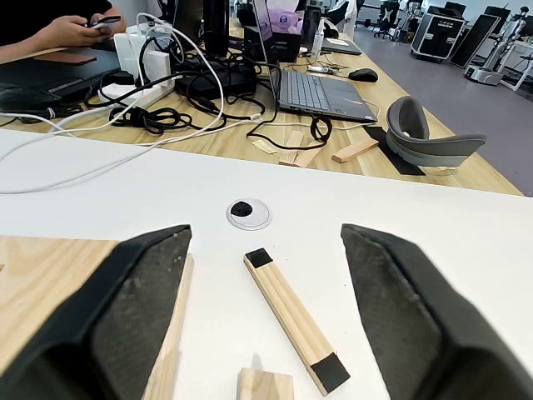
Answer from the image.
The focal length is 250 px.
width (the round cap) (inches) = 2.2
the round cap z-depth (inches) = 12.1
